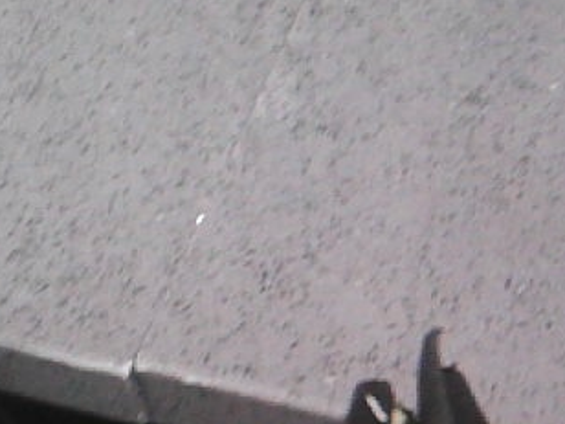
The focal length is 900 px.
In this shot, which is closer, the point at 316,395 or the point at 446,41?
the point at 316,395

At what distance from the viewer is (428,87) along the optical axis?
1.191ft

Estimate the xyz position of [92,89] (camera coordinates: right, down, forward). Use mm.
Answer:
(-74, -49, 370)

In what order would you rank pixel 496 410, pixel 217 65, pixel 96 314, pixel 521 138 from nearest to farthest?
1. pixel 496 410
2. pixel 96 314
3. pixel 521 138
4. pixel 217 65

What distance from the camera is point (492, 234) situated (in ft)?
1.044

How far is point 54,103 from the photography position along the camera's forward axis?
36.7 centimetres

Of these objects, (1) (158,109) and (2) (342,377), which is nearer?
(2) (342,377)

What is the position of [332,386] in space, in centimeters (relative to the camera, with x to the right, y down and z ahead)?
(1.6, 5.5, 28.7)

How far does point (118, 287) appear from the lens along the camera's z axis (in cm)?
31.5

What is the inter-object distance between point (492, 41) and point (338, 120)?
0.266 ft

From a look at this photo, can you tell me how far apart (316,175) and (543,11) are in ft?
0.451

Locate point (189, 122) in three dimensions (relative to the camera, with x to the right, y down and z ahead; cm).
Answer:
(-3.5, -3.5, 35.7)

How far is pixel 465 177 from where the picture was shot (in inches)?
13.16

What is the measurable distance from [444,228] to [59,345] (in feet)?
0.443

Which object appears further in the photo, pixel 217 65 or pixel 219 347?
pixel 217 65

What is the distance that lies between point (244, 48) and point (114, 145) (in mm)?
70

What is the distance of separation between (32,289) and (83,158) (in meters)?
0.057

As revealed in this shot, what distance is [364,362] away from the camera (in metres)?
0.291

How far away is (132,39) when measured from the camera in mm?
386

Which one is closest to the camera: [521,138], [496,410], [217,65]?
[496,410]

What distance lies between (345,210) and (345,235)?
0.44 inches

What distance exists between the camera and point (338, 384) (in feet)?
0.941

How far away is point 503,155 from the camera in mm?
340
